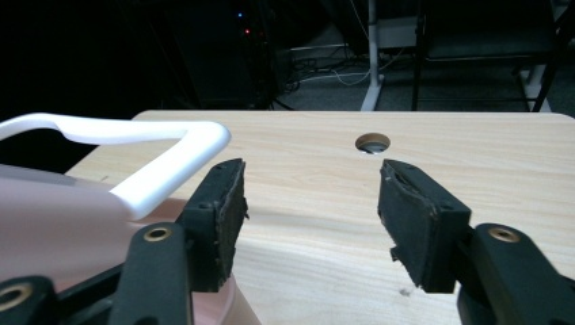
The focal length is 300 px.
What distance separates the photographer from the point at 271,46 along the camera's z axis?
1.653m

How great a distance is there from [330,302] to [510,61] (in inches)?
44.49

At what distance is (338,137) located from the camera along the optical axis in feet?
1.508

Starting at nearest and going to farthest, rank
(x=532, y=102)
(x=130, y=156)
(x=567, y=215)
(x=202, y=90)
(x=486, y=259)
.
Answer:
(x=486, y=259), (x=567, y=215), (x=130, y=156), (x=532, y=102), (x=202, y=90)

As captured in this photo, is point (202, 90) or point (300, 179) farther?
point (202, 90)

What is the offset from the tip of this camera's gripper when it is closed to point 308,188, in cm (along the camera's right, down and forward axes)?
(2.0, 2.9, 27.7)

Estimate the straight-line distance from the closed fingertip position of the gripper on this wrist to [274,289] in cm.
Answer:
22.0

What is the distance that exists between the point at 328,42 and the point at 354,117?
1870 mm

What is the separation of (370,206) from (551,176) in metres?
0.200

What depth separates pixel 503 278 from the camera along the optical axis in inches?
2.06

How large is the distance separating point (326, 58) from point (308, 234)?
208.2 centimetres

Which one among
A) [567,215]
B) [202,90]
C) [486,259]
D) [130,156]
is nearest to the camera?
[486,259]

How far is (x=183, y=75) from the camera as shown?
1645 mm

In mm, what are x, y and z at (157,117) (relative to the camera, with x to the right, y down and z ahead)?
(-287, -100, 655)

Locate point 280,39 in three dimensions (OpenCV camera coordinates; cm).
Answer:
(-4.3, -75.5, 181.7)

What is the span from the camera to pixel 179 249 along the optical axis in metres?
0.062

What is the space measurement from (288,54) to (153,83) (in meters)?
0.948

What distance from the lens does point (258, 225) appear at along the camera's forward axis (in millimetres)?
361

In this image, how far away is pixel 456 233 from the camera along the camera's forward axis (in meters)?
0.070

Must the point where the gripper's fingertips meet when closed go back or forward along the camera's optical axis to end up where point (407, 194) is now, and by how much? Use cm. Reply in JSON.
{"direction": "back", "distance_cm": 3.1}

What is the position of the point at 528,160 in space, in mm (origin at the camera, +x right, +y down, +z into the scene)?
(288, -2, 349)

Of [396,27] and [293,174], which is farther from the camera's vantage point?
[396,27]

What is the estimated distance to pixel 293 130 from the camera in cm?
50.1

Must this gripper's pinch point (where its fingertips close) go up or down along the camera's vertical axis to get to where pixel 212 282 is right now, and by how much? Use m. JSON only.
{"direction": "down", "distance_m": 0.024}

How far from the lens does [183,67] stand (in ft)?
5.369

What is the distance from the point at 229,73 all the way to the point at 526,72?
1.537m
